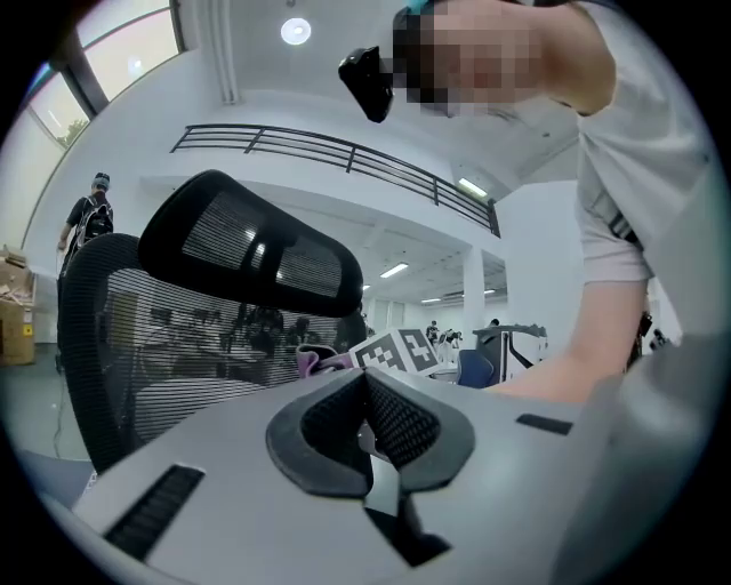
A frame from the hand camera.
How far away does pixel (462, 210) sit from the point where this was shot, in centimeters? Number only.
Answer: 248.3
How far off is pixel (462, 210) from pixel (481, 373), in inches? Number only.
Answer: 97.1
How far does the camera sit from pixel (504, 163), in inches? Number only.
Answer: 106.7
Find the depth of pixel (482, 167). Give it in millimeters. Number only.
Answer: 2780
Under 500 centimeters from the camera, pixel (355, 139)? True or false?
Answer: True.
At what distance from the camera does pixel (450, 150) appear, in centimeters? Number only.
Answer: 261.2
